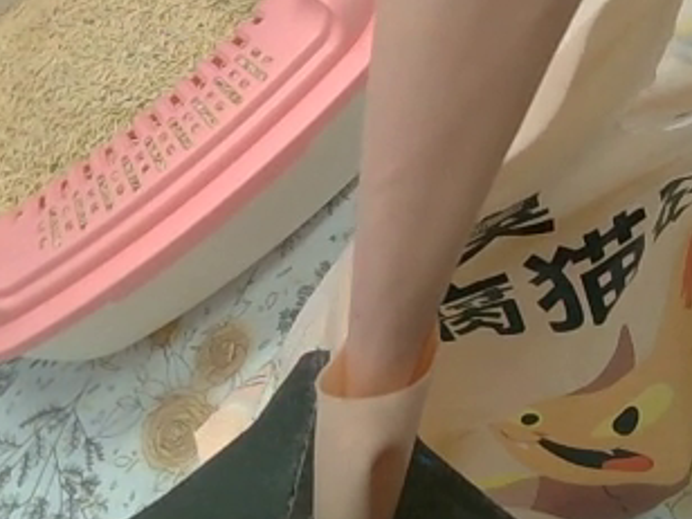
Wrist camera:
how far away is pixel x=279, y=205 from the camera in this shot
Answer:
38.4 centimeters
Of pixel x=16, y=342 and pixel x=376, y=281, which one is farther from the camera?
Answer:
pixel x=16, y=342
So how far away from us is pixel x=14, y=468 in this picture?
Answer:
43.2 centimeters
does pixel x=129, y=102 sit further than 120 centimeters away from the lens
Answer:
nope
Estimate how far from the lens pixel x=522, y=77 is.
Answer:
7.5 centimeters
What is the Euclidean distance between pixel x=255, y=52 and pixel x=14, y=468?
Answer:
23.6 centimeters
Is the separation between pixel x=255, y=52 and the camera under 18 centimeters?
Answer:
nope
